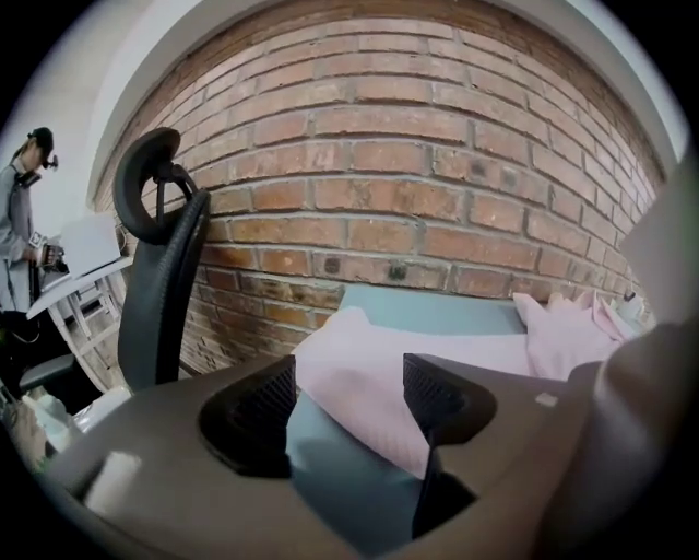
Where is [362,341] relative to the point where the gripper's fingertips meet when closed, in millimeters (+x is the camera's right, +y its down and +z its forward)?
(6, 12, 50)

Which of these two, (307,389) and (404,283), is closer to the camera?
(307,389)

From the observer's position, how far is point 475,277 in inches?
9.43

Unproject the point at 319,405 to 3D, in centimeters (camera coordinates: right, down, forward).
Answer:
(-2.0, 9.1, 9.9)

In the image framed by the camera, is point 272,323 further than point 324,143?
Yes

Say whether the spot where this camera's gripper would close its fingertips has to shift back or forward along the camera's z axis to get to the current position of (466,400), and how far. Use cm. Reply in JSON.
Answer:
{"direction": "back", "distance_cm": 7.0}

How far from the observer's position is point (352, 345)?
0.512 ft

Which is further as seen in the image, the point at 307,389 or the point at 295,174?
the point at 295,174

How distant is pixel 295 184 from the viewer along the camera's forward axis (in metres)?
0.24

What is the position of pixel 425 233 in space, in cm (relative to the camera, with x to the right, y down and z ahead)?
(11.8, -6.8, 23.3)

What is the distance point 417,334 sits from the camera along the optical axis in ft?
0.56

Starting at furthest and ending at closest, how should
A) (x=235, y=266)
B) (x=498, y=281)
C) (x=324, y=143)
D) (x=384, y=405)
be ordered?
(x=235, y=266)
(x=498, y=281)
(x=324, y=143)
(x=384, y=405)

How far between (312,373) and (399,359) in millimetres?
79

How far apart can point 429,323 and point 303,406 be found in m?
0.17

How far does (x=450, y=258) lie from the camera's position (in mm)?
238

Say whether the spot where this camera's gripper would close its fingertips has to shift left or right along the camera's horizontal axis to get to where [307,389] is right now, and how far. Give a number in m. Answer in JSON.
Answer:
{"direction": "left", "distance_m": 0.039}

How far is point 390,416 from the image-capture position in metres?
0.09

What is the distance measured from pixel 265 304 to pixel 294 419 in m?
0.29

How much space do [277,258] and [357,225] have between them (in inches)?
6.32

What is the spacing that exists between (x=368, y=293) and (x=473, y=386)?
21.7 centimetres

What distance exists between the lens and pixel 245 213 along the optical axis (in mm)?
273

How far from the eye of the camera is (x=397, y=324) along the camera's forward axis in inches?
7.43

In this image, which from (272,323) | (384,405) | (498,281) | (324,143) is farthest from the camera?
(272,323)

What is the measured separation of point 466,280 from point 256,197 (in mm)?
398

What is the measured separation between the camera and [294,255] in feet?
0.94

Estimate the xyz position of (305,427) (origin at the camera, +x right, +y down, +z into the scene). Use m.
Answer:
(-0.028, 0.097, 0.083)

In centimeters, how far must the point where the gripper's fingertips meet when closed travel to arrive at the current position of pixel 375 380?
3.4
